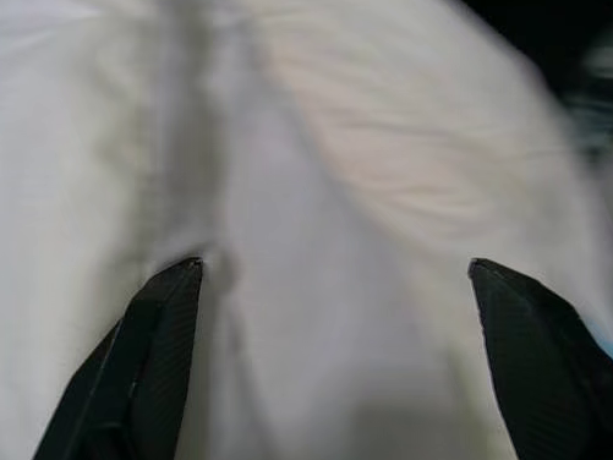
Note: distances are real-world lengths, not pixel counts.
The segment joining the point at (133,453) and the point at (280,290) has a length of 6.4 centimeters.
The z-distance from the camera to the point at (149,438) is 7.7 centimeters.
The straight-line distance between the point at (34,211) and the point at (53,334) is 2.7 centimeters.
Relative to the camera, the point at (133,75) sits at a depth of 13.1 centimeters.
The point at (133,453) has a depth from the camera of 7.2 centimeters.
In this photo, of the point at (56,200) and the point at (280,290), the more distant one is the point at (280,290).
The point at (34,211) appears at a camera distance of 10.0 centimeters.
